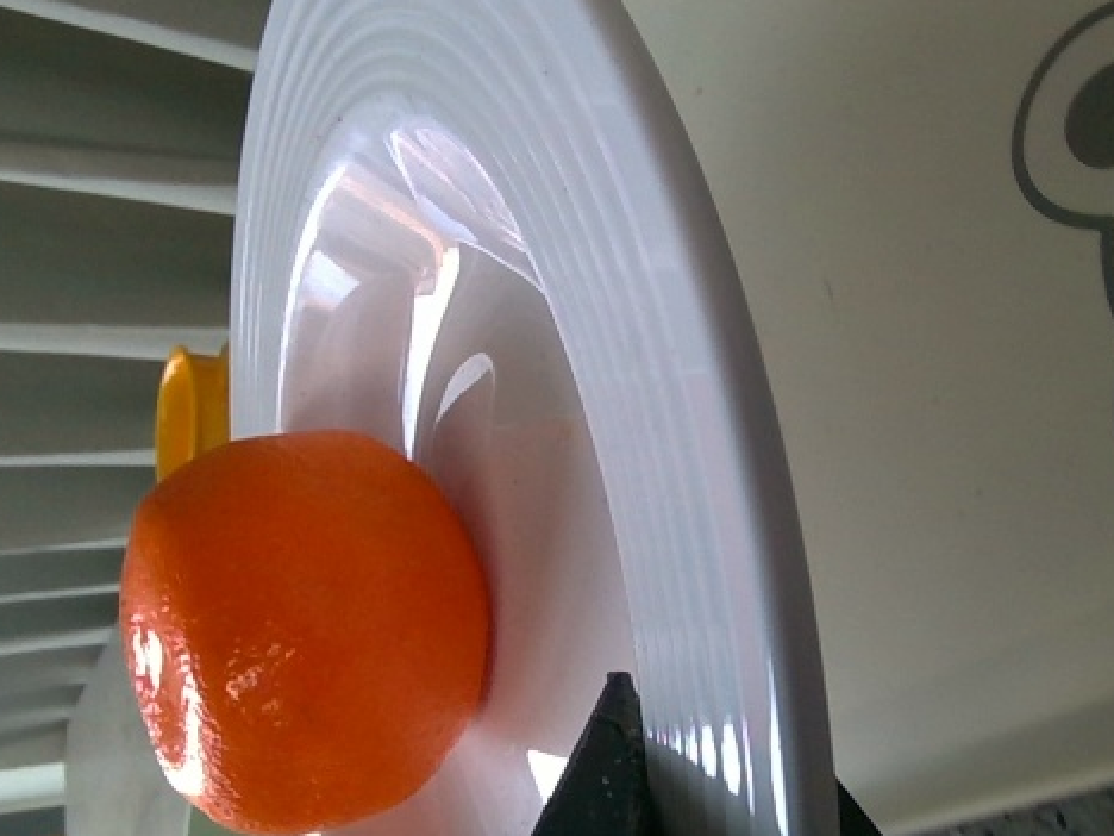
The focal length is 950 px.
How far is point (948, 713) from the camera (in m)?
0.167
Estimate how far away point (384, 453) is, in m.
0.168
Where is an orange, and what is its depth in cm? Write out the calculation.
Position in the image: (308, 601)
Endpoints: (248, 439), (365, 812)
Apparent size = √((365 − 248)² + (812 − 439)²) = 391 px
Physical size ≈ 6.5 cm
Distance = focal length × physical size ÷ apparent size = 950 × 6.5 ÷ 391 = 15.8 cm
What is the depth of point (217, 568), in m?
0.144
